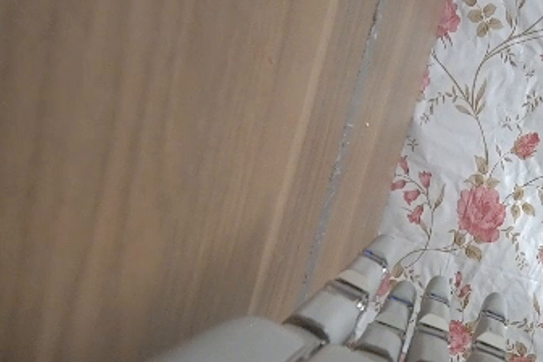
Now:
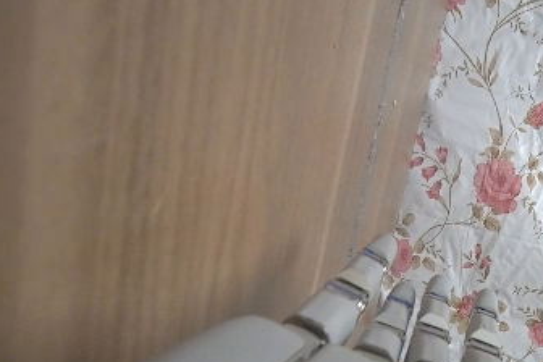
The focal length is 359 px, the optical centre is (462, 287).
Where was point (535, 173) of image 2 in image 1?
[520, 204]
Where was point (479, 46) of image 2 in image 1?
[468, 73]
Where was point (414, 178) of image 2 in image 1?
[395, 201]
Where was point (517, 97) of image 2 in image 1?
[505, 127]
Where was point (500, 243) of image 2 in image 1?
[481, 272]
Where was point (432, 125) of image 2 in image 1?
[416, 148]
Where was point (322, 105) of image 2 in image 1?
[253, 124]
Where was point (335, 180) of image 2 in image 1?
[278, 203]
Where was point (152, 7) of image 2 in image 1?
out of view
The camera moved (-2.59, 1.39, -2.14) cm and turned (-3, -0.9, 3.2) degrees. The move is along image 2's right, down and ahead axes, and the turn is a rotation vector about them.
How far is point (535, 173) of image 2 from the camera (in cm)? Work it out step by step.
In image 1: (520, 204)
Lens distortion: small, but non-square pixels can throw off triangulation
Estimated depth ≈ 58.1 cm
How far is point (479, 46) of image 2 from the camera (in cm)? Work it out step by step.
In image 1: (468, 73)
Lens distortion: small, but non-square pixels can throw off triangulation
Estimated depth ≈ 53.9 cm
